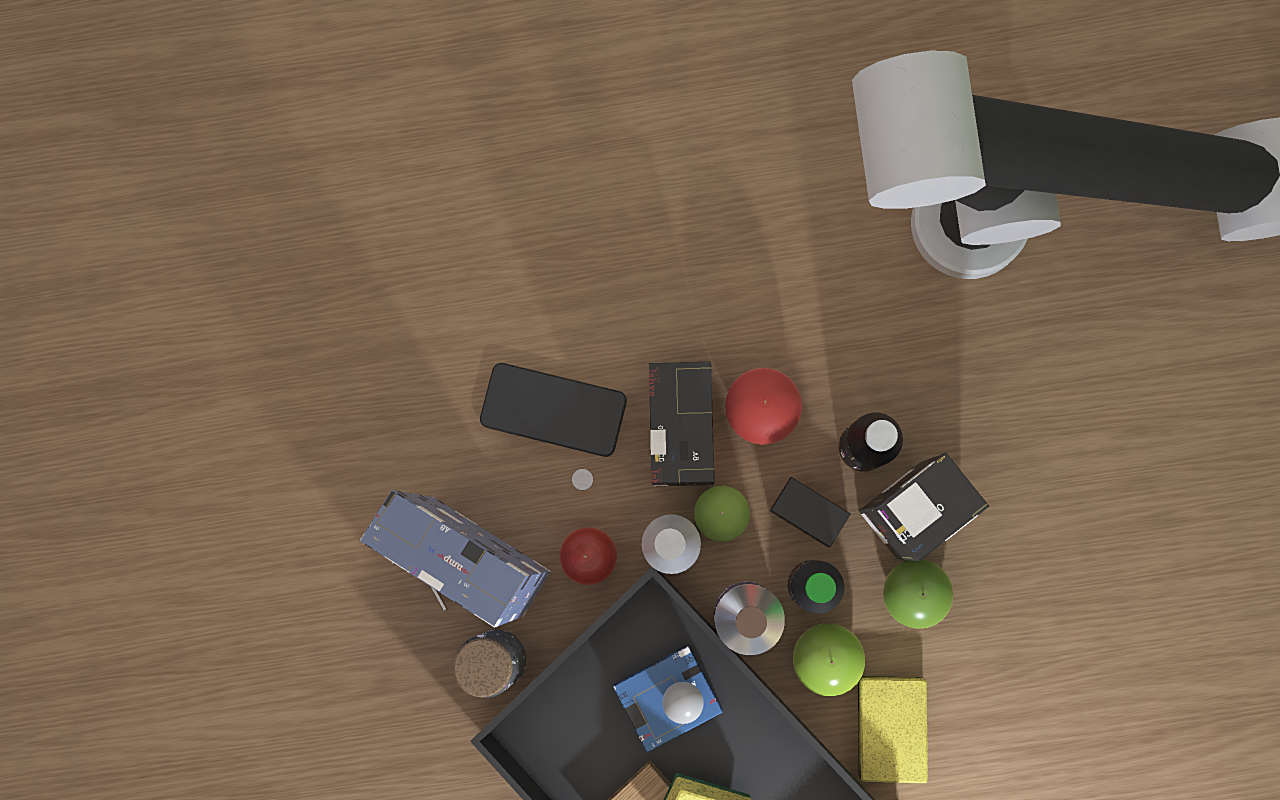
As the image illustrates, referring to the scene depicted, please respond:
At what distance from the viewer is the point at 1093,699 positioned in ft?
4.846

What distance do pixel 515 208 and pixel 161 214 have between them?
1.332ft

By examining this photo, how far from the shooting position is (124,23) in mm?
1607

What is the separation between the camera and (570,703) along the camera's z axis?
1499mm

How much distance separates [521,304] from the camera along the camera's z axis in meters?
1.550

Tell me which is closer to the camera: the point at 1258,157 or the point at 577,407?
the point at 1258,157

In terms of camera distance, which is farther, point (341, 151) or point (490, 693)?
point (341, 151)

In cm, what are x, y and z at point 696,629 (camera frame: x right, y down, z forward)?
(6.1, 24.9, 150.1)

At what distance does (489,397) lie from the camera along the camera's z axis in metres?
1.533

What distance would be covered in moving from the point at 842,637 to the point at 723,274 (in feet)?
1.369

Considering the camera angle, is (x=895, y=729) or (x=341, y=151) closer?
(x=895, y=729)

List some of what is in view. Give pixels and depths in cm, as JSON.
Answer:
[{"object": "box", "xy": [651, 691], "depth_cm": 146.5}]

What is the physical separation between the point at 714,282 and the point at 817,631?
39.8 cm

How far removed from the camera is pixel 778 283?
5.051 feet

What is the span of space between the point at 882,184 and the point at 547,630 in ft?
2.131

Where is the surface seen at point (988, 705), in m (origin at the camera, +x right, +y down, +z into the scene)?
(0.373, 0.327, 1.482)

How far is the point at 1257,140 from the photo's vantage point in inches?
54.88

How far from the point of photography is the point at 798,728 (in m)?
1.415
